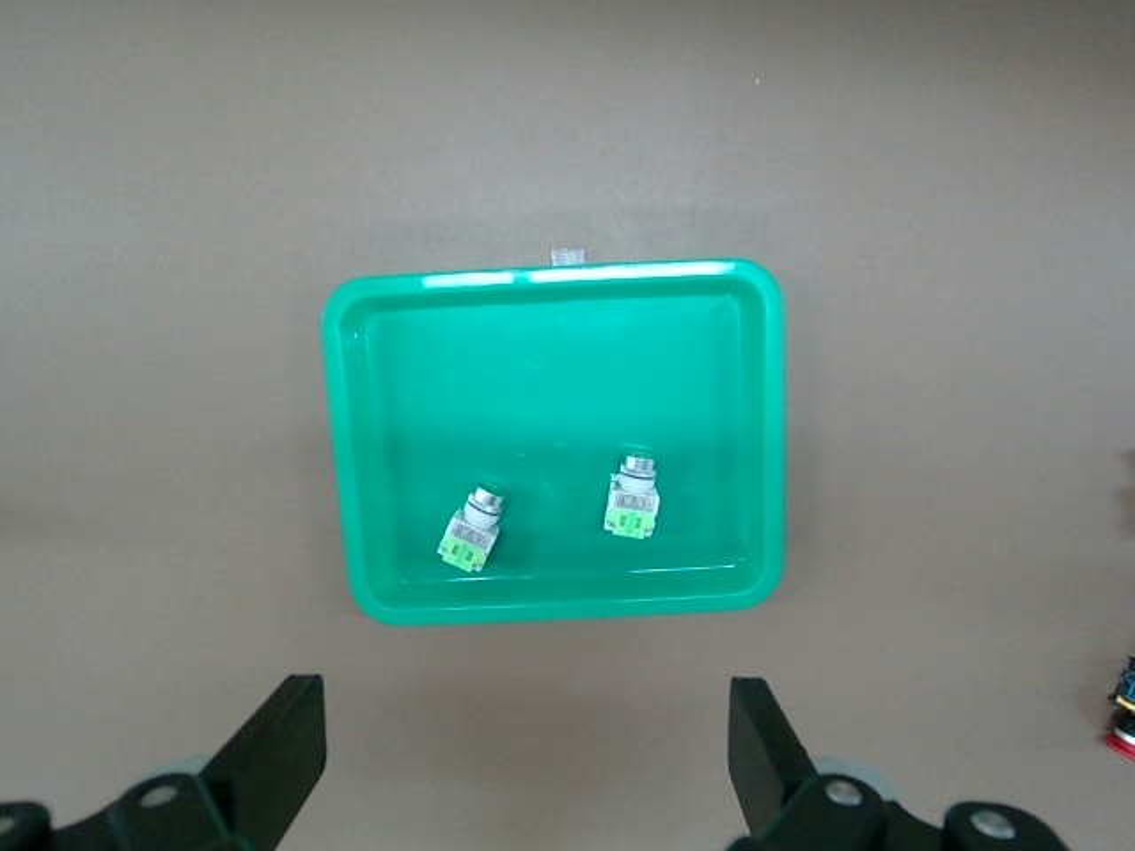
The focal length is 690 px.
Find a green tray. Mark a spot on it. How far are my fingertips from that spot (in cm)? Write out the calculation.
Where the fingertips would meet: pixel (529, 693), depth ≈ 16.4 cm
Green tray: pixel (515, 380), depth ≈ 52.9 cm
Ahead = object depth - fingertip depth = 52.9 - 16.4 = 36.5 cm
Right of the fingertips ≈ -3.4 cm
Down from the fingertips ≈ -10.3 cm
Straight-line distance = √(ahead² + right² + down²) = √(36.5² + (-3.4)² + (-10.3)²) = 38.1 cm
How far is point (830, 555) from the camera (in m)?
0.553
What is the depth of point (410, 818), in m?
0.591
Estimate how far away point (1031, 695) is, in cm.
57.5
